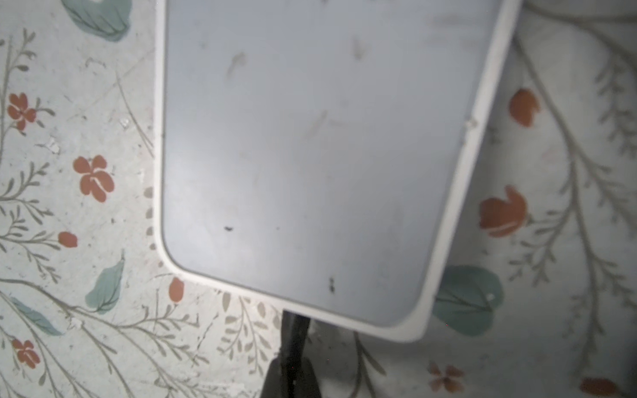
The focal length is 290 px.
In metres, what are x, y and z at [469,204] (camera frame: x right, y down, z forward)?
(0.039, 0.002, 0.080)

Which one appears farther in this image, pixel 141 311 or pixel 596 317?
pixel 141 311

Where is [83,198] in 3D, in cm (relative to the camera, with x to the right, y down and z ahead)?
(-8.7, 0.0, 10.0)

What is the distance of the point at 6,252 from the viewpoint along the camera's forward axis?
0.365ft

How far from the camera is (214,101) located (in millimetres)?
69

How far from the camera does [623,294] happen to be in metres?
0.08

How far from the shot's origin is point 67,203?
10.1 cm

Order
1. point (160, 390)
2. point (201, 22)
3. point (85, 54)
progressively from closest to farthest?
point (201, 22) < point (85, 54) < point (160, 390)

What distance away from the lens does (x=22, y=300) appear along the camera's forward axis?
0.12m

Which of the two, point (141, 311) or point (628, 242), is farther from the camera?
point (141, 311)

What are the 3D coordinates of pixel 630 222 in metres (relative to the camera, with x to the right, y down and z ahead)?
(0.073, 0.005, 0.076)

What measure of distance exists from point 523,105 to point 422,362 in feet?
0.23

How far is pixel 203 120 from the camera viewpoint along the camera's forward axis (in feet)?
0.23

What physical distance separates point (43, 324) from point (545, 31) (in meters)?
0.20

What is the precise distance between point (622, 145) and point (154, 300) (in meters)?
0.14

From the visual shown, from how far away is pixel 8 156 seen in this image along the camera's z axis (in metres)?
0.10

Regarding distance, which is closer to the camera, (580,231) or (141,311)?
(580,231)

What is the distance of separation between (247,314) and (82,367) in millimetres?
87

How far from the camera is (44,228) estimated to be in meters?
0.10

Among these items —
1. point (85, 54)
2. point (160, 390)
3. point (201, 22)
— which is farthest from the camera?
point (160, 390)

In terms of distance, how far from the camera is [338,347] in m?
0.09

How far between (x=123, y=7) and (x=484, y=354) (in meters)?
0.14

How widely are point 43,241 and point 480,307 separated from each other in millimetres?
158
